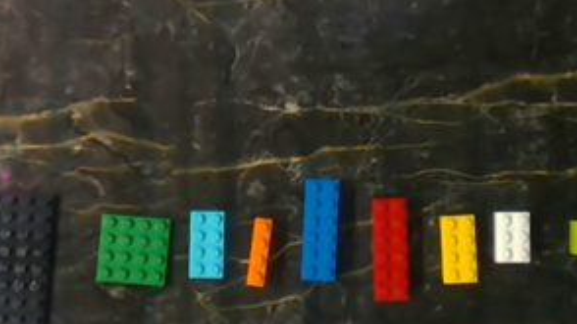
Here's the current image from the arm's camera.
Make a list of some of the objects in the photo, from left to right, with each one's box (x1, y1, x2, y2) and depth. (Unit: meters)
1. green lego brick: [96, 214, 171, 287], 0.419 m
2. blue lego brick: [188, 210, 226, 279], 0.419 m
3. yellow lego brick: [245, 218, 273, 289], 0.412 m
4. blue lego brick: [300, 179, 340, 283], 0.412 m
5. red lego brick: [373, 198, 410, 302], 0.412 m
6. yellow lego brick: [440, 214, 477, 285], 0.415 m
7. white lego brick: [495, 212, 532, 263], 0.415 m

